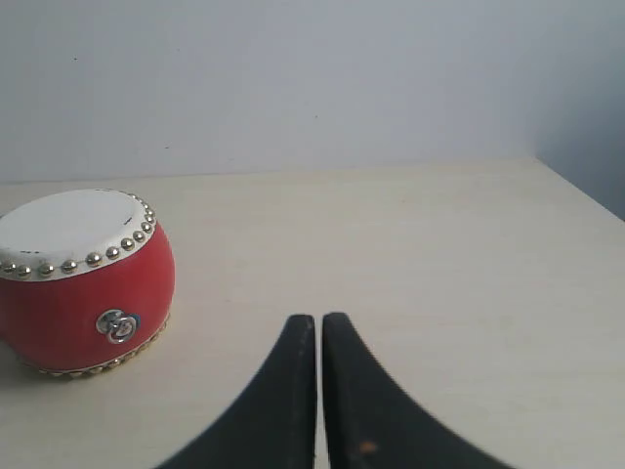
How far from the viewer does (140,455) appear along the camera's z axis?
1.010ft

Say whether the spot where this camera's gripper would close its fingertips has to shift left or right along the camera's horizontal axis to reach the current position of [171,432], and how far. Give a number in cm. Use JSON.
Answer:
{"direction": "left", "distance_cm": 9.4}

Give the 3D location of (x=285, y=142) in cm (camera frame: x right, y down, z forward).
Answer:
(-3.4, -10.2, 66.5)

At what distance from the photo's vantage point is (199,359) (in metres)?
0.379

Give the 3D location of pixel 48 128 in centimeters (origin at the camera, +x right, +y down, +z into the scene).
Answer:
(-33.8, -11.3, 62.8)

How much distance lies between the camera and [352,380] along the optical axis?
0.277ft

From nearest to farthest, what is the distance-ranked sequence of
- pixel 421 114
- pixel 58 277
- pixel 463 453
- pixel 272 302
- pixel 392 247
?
pixel 463 453, pixel 58 277, pixel 272 302, pixel 392 247, pixel 421 114

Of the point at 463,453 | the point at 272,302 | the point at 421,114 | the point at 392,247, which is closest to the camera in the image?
the point at 463,453

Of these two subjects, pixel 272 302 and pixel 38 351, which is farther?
pixel 272 302

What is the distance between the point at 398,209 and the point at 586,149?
33.4 centimetres

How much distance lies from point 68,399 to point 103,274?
0.325ft

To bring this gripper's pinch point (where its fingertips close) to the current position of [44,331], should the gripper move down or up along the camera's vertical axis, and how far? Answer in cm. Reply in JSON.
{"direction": "down", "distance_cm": 4.4}

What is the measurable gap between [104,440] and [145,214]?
0.157 metres

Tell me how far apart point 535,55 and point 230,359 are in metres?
0.537

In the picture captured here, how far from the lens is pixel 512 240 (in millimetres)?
523

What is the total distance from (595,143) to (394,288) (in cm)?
45.5

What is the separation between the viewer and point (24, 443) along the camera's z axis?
1.038 feet

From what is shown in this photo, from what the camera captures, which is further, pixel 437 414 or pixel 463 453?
pixel 437 414

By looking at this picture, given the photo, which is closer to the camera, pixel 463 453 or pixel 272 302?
pixel 463 453

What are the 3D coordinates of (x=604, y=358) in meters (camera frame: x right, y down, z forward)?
(0.227, 0.110, 0.375)

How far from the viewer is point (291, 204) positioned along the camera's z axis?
60.3 cm

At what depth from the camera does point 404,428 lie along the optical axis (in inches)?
2.74

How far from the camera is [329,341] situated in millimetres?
100

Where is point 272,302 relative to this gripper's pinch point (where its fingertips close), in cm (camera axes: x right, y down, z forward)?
(-3.6, 4.5, 31.7)

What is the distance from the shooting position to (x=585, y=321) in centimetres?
41.2

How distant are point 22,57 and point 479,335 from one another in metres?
0.587

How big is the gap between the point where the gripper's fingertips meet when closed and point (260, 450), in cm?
5.6
